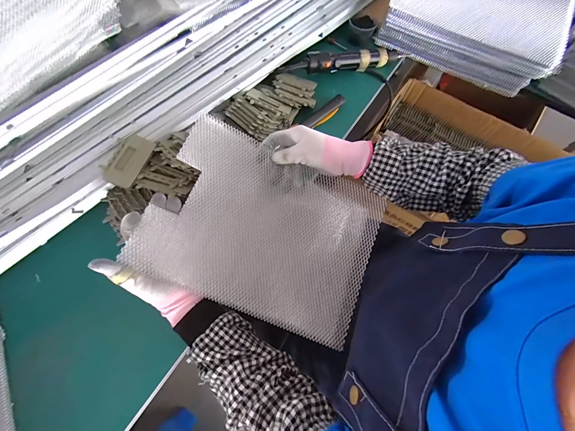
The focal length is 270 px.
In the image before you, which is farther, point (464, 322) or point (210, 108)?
point (210, 108)

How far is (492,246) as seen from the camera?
9.33 inches

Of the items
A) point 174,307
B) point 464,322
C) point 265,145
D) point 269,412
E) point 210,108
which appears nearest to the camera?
point 464,322

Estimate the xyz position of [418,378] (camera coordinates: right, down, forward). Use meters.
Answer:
(0.105, 0.131, 0.215)

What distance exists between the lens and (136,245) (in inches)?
14.12

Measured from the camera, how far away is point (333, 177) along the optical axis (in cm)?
44.6

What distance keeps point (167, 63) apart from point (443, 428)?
638 millimetres

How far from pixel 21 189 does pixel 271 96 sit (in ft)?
1.422

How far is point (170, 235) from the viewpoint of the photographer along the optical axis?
382mm

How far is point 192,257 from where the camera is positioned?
0.388 metres

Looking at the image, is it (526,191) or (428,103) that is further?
(428,103)

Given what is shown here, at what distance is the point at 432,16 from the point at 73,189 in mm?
909

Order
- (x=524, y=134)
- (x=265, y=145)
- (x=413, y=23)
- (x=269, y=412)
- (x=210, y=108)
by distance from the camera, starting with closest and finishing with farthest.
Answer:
1. (x=269, y=412)
2. (x=265, y=145)
3. (x=210, y=108)
4. (x=413, y=23)
5. (x=524, y=134)

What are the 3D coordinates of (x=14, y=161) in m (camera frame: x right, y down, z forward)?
(-0.417, -0.082, 0.411)

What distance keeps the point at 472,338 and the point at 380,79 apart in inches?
22.39

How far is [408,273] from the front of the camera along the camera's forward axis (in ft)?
0.960

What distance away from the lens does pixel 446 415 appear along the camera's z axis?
0.186 m

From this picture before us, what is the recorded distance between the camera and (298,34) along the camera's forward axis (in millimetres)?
562

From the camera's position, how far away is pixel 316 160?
1.363 feet

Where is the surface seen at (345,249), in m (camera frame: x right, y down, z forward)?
(0.092, 0.054, 0.428)

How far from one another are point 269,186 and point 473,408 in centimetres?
35.0

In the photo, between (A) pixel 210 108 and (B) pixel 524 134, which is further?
(B) pixel 524 134

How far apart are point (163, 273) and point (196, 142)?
7.88 inches
